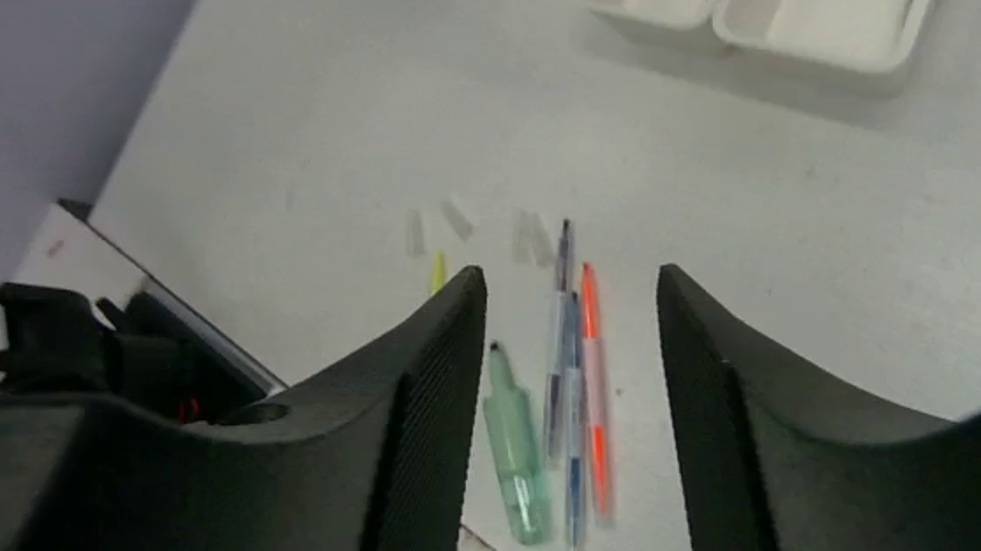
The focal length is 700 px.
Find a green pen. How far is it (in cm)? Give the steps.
Position in the image: (507, 403)
Edges: (494, 341), (532, 544)
Apparent size = sqrt((532 - 494)^2 + (544 - 341)^2) = 207 px
Real size: about 11.5 cm
Distance = focal length * real size / apparent size = 700 * 11.5 / 207 = 38.9 cm
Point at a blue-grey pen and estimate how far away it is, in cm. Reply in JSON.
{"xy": [574, 377], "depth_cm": 40.1}
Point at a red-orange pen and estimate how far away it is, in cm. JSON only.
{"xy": [590, 302], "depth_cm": 40.9}
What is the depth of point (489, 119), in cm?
48.5
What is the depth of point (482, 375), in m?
0.43
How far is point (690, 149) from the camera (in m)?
0.41
